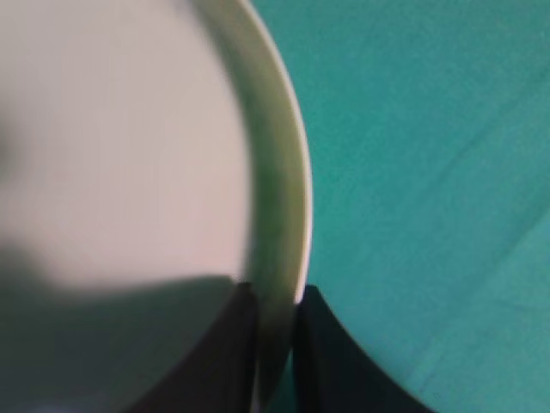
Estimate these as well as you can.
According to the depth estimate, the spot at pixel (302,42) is 5.6 in from the camera.
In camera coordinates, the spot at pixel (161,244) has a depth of 4.8 in.
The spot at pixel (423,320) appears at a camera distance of 5.5 in.
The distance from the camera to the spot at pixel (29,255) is 4.7 in.
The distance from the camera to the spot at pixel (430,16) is 5.6 in.
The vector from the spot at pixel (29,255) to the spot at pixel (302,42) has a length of 4.2 in.
